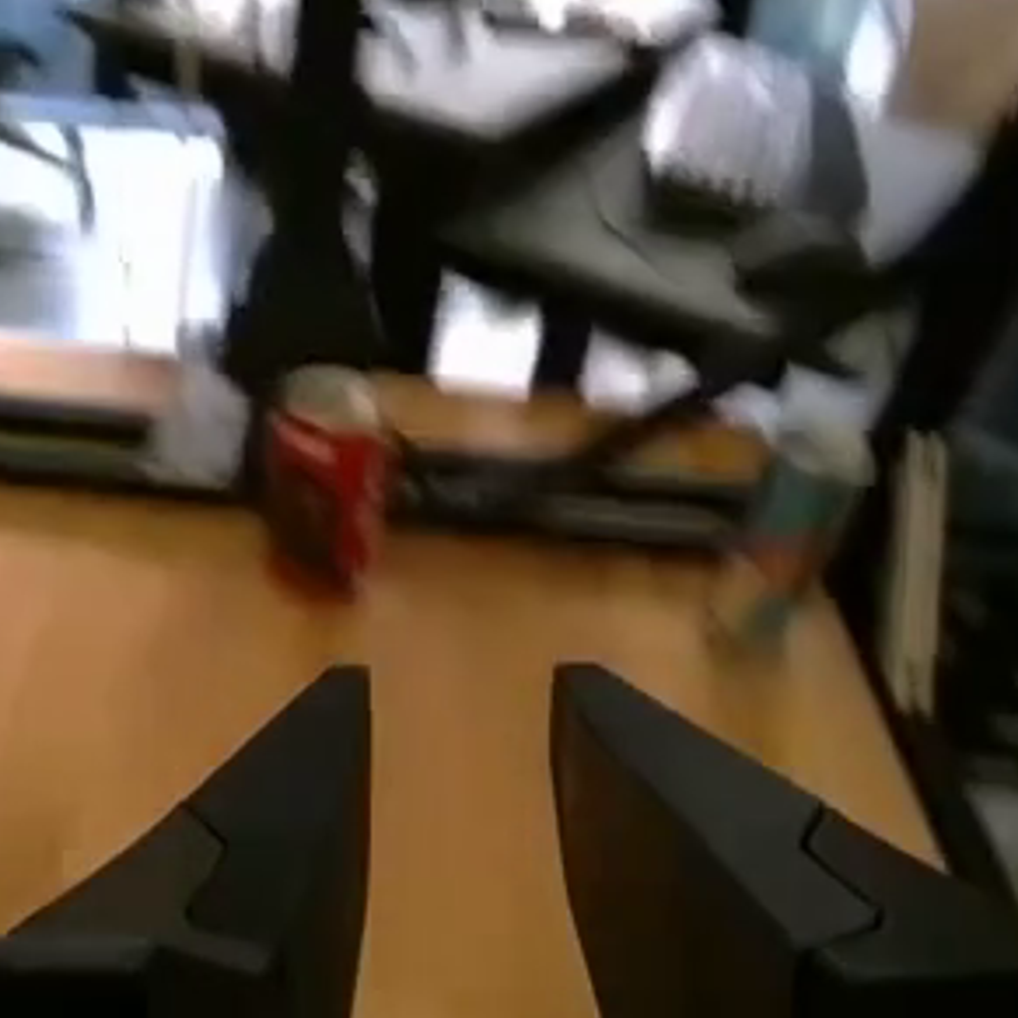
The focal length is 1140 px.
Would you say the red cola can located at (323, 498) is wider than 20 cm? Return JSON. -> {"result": false}
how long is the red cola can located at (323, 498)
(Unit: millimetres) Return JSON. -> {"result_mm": 124}
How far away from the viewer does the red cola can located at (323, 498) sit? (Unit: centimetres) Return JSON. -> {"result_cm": 60.0}
